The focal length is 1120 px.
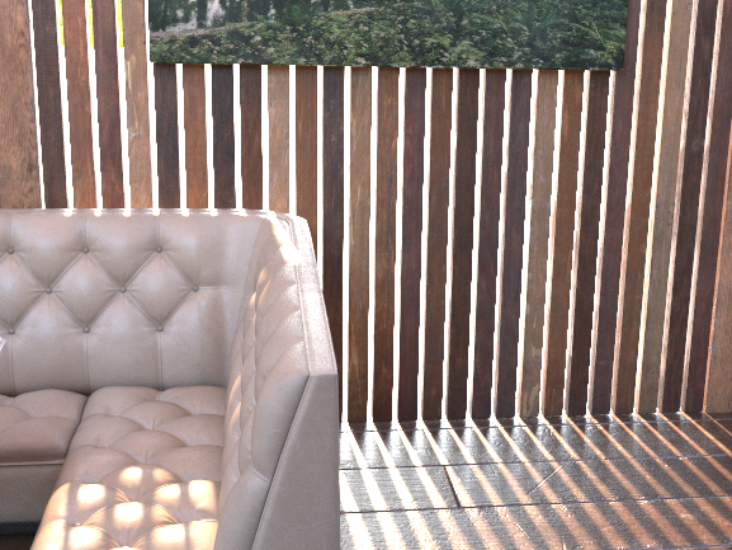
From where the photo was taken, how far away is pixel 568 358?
4.34 meters

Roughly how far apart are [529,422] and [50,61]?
2.18 metres

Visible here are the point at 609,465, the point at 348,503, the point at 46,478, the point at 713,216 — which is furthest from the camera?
the point at 713,216

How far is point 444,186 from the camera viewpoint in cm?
408

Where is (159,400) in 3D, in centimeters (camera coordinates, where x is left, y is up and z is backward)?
(66, -41, -367)

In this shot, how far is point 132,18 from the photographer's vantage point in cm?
383

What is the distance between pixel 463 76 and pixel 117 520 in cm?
198

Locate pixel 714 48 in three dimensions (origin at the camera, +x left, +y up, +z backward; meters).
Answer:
(-1.29, 0.83, -4.08)

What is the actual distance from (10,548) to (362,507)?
3.50ft

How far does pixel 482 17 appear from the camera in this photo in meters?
3.86

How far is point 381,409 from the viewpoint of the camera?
4.29 meters

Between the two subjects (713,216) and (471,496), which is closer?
(471,496)

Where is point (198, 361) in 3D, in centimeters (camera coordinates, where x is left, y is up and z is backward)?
(56, -29, -381)

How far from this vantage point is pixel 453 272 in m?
4.17

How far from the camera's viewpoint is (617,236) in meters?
4.19

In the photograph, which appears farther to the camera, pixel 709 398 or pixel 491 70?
pixel 709 398

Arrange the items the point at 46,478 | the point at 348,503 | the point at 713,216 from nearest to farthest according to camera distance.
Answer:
the point at 46,478, the point at 348,503, the point at 713,216

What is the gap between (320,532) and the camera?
2.47m

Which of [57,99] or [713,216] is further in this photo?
[713,216]

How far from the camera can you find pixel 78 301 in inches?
149

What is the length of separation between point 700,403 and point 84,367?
2.36m

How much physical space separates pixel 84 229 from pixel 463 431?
156 centimetres

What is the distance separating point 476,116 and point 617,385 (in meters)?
1.21
